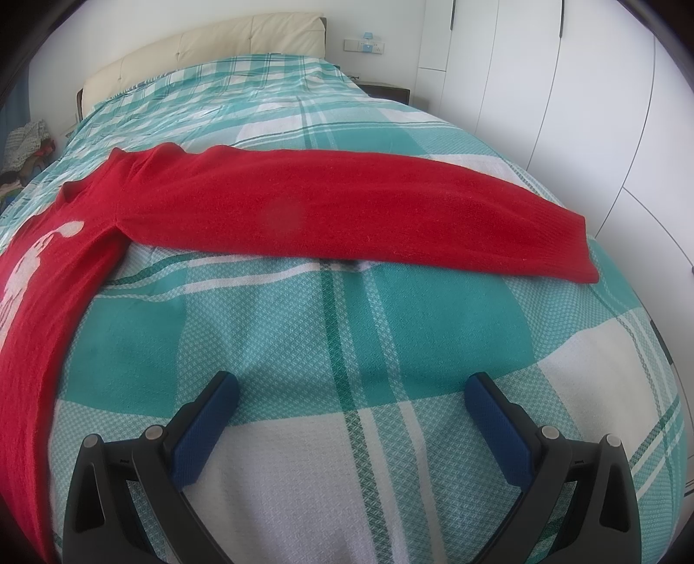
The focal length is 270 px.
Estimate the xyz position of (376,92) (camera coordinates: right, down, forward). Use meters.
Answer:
(0.145, -1.100, 1.107)

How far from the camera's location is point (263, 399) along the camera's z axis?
96mm

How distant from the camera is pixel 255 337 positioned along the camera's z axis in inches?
4.39

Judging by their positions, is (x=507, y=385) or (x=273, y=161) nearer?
(x=507, y=385)

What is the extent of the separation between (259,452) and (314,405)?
28mm

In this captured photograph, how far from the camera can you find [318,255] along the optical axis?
13.8 centimetres

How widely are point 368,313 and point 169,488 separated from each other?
0.326ft

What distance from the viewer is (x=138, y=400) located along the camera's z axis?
0.09 meters

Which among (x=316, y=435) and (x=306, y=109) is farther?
(x=306, y=109)

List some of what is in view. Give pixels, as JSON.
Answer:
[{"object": "cream headboard", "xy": [203, 47]}]

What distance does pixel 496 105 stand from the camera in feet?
2.67

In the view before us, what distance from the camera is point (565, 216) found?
0.15m

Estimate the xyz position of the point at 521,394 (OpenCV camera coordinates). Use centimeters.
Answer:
(7.0, 3.9, 8.8)

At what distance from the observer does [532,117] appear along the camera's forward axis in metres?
0.66

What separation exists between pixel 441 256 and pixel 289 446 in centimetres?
11.3

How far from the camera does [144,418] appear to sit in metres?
0.08

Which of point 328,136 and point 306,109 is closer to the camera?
point 328,136

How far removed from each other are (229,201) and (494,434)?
18.8 cm
